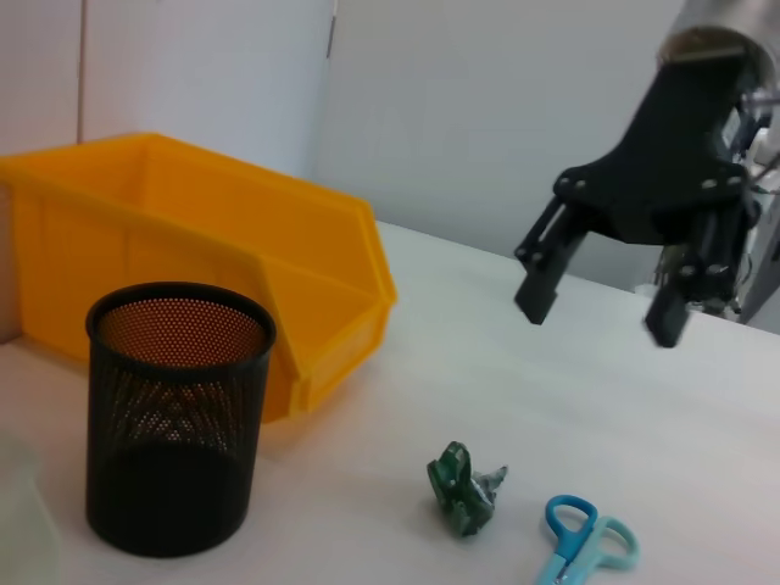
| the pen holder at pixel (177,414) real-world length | 12.8 centimetres |
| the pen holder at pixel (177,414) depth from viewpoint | 31.3 centimetres |
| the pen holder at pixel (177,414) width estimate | 7.5 centimetres |
